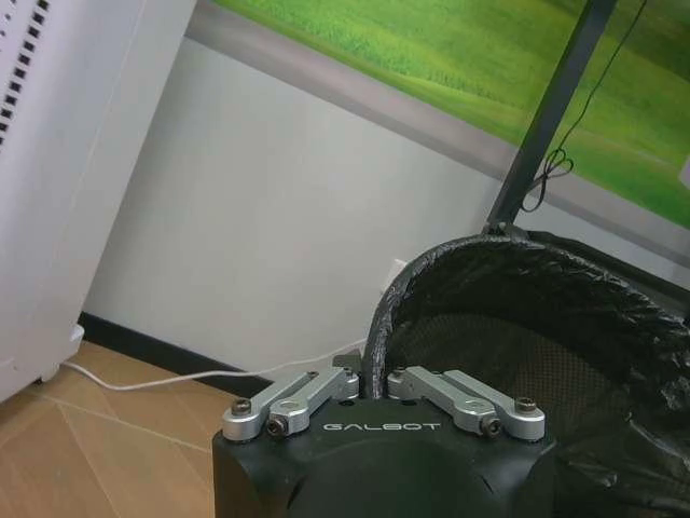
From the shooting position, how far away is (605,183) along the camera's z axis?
1002mm

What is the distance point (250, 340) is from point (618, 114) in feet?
3.287

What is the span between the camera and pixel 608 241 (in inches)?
40.31

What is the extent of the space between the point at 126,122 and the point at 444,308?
55.7 cm

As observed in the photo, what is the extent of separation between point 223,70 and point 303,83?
0.555ft

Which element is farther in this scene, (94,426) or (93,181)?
(94,426)

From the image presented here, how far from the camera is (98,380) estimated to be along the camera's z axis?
0.824 metres

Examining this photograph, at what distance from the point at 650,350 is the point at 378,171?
74.5cm

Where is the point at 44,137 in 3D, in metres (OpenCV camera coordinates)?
(-0.324, -0.138, 0.453)

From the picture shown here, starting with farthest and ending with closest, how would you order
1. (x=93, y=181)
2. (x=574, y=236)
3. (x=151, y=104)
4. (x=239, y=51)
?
1. (x=574, y=236)
2. (x=239, y=51)
3. (x=151, y=104)
4. (x=93, y=181)

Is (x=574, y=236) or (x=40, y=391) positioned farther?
(x=574, y=236)

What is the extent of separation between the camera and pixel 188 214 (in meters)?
0.932

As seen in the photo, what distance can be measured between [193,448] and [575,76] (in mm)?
1009

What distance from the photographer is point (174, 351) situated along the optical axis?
96.2 centimetres

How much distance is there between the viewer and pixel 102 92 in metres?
0.518

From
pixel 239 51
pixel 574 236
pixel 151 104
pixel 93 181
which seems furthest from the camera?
pixel 574 236

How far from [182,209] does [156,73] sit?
0.340 metres

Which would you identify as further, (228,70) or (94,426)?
(228,70)

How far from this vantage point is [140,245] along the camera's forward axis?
3.062 ft

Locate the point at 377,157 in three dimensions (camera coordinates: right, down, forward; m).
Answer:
(0.071, -0.243, 0.947)

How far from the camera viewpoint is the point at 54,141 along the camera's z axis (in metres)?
0.467

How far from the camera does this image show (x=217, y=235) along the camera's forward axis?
944mm

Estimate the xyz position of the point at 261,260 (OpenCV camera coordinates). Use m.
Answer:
(-0.191, -0.012, 0.960)
